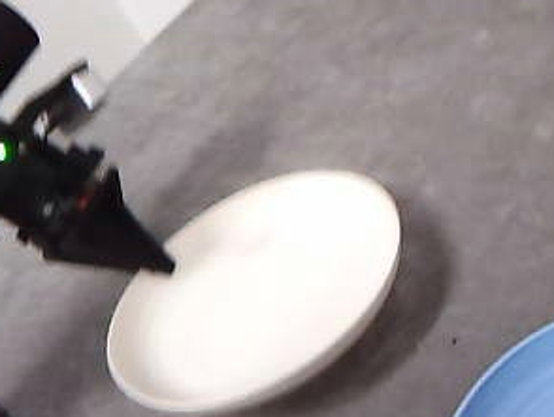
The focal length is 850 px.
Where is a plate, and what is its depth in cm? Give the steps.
Location: (259, 285)
Endpoints: (122, 390), (392, 200)
Size in the image = √((392 − 122)² + (390 − 200)²) = 330 px
True size ≈ 19.9 cm
Distance = focal length × true size / size in the image = 850 × 19.9 / 330 = 51.3 cm
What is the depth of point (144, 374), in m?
0.52
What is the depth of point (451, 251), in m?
0.52
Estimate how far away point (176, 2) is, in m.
1.39
